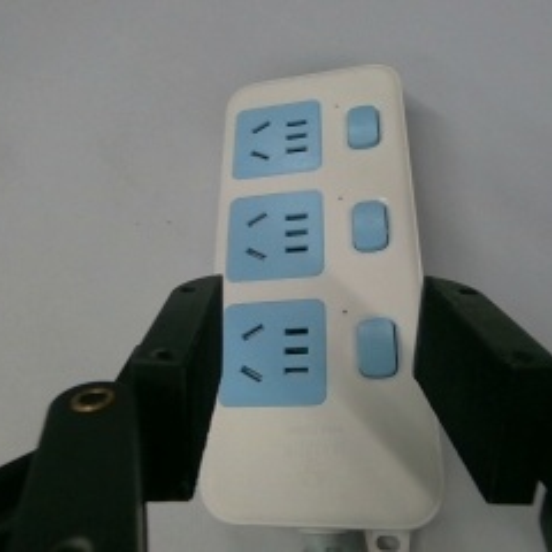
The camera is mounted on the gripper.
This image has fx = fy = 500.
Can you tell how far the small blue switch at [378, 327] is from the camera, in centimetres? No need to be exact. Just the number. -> 15
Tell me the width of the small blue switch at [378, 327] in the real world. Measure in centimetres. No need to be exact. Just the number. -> 1
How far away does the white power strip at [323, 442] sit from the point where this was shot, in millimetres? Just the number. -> 144
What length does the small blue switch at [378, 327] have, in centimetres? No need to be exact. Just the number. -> 2
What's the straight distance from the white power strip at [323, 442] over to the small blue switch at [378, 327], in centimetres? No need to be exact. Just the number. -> 4
